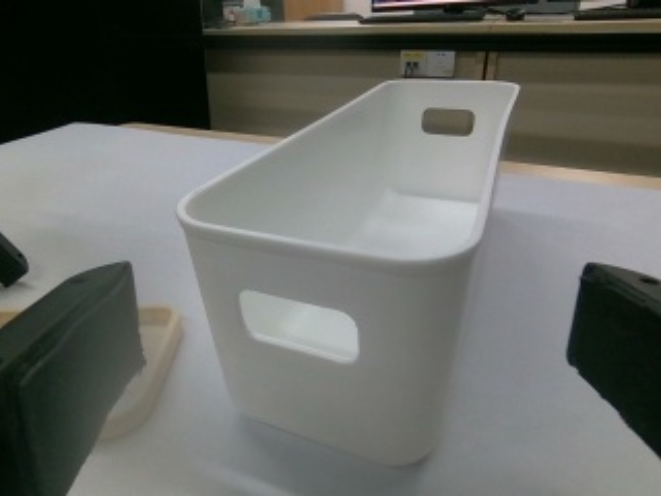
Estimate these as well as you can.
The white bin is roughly 3.7 in across.
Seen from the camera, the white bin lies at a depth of 5.0 in.
